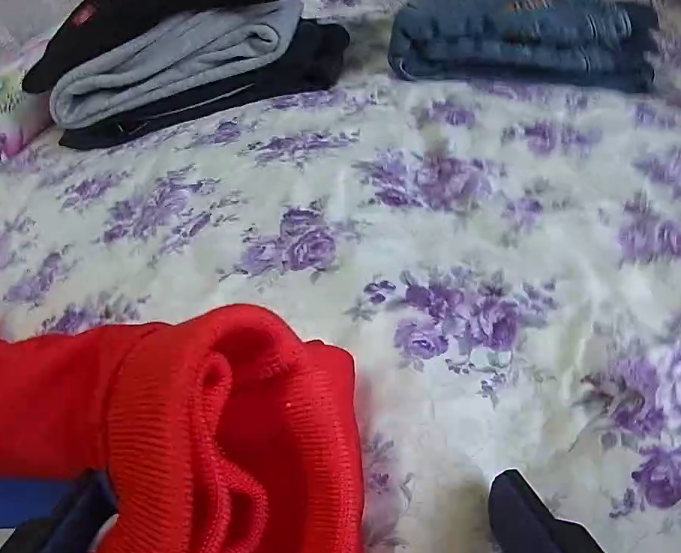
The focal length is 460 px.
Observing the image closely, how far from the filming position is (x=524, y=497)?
9.1 centimetres

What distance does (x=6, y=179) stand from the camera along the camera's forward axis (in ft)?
1.24

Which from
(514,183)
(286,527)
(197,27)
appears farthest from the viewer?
(197,27)

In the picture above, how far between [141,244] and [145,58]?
0.23 meters

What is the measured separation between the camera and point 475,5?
34.5cm

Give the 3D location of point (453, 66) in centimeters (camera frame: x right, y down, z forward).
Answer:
(9.5, -17.7, 34.9)

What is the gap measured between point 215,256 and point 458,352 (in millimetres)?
116

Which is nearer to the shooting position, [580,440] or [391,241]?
[580,440]

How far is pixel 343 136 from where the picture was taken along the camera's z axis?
0.28 metres

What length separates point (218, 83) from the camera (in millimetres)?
371

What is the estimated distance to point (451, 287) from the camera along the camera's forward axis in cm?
16.5

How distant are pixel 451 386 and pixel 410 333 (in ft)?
0.08

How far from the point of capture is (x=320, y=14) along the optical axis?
545mm

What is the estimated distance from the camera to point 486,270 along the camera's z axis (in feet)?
0.56

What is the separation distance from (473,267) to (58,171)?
0.38 meters

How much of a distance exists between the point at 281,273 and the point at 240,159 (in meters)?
0.13

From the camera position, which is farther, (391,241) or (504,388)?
(391,241)

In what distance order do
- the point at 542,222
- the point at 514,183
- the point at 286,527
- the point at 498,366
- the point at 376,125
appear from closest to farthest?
the point at 286,527 → the point at 498,366 → the point at 542,222 → the point at 514,183 → the point at 376,125

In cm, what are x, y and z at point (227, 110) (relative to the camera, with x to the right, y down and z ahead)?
(-9.2, -14.4, 36.8)

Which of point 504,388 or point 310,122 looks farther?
point 310,122

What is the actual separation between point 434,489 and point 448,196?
142 millimetres

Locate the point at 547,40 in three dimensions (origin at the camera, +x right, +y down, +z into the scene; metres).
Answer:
(0.168, -0.196, 0.312)

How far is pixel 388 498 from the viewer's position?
0.351 feet
